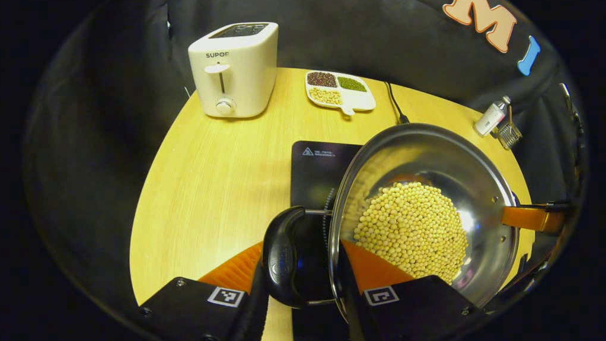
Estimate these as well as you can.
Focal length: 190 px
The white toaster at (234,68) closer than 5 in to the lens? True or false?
false
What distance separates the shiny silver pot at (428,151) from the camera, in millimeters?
199 mm
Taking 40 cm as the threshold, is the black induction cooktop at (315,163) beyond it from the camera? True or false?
false
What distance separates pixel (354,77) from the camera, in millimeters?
414 mm
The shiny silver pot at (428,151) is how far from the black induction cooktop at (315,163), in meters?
0.145 m
